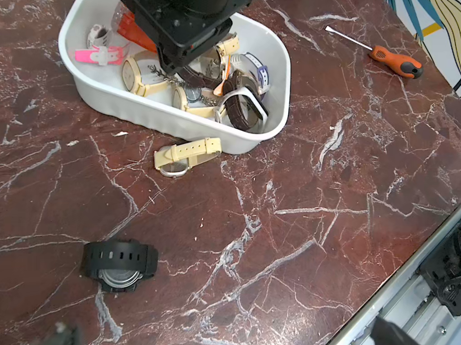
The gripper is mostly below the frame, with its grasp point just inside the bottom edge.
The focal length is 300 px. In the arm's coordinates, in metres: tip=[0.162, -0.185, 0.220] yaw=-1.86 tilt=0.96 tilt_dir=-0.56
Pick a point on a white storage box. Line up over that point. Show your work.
White storage box: at (149, 115)
Going straight down, the gripper lands at: (142, 324)
Offset right in the image ~ -0.017 m (as if seen from straight overhead; perspective puts the point's pixel right of the landing spot)
Offset up in the image ~ 0.185 m
Image right, in the arm's axes = (cos(yaw), sin(yaw)) = (cos(-1.86), sin(-1.86)) = (-0.285, -0.958)
Image up, in the arm's axes = (-sin(yaw), cos(yaw)) = (0.958, -0.285)
Move = offset right * image right + offset up * image up = -0.017 * (-0.285, -0.958) + 0.185 * (0.958, -0.285) = (0.182, -0.036) m
New position = tip + move = (0.162, -0.185) + (0.182, -0.036) = (0.344, -0.221) m
Distance to move = sqrt(0.182**2 + (-0.036)**2) = 0.186 m
Lined up to begin with (within 0.02 m)? 0.186 >= 0.02, so no
